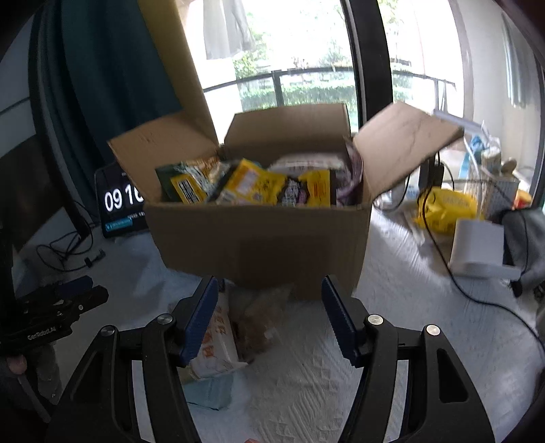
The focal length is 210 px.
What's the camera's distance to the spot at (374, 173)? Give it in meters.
0.190 meters.

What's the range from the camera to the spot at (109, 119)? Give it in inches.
13.6 inches.

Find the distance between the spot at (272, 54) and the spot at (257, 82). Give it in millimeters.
300 millimeters.

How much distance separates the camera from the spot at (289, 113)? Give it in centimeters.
40.3 centimeters.

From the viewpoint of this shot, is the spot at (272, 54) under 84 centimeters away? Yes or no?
No.

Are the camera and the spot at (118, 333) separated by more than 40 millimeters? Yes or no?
Yes.

